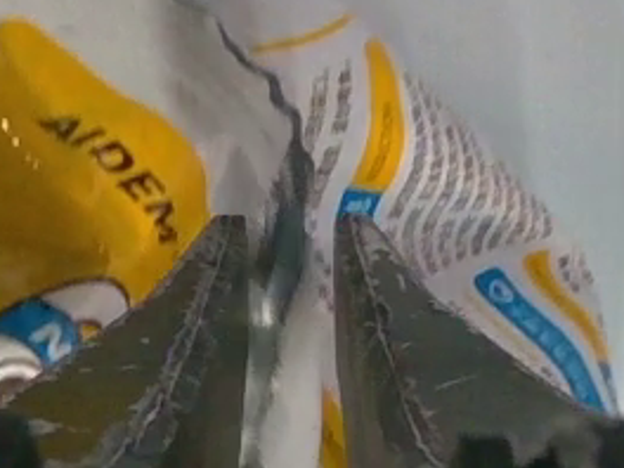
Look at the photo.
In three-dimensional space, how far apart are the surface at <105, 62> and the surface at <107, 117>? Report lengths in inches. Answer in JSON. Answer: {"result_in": 0.4}
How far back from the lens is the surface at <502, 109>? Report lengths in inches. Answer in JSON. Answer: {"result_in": 14.7}
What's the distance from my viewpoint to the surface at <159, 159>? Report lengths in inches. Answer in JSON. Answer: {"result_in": 6.7}
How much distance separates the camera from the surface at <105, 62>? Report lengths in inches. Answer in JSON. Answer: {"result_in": 6.5}
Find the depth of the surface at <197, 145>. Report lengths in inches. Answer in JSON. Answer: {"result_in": 6.6}
